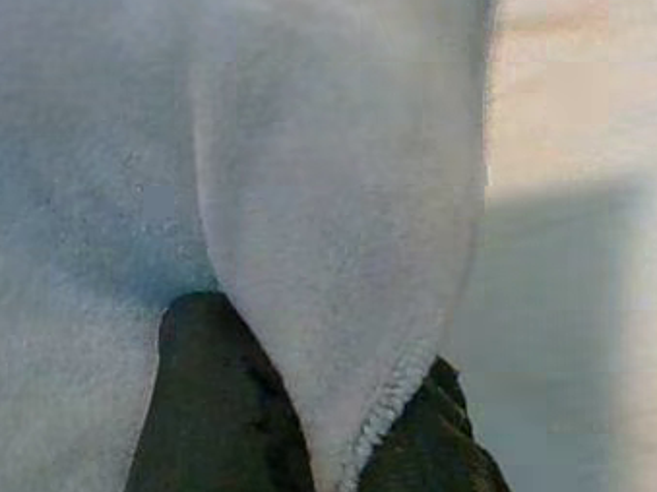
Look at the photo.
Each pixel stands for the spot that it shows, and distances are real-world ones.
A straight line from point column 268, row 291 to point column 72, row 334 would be 0.027 m long.
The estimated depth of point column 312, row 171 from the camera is 0.087 m.
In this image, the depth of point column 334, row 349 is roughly 0.073 m.
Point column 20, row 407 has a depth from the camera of 0.084 m.
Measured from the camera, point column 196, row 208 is 0.092 m away.
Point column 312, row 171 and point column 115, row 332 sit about 0.029 m from each other.
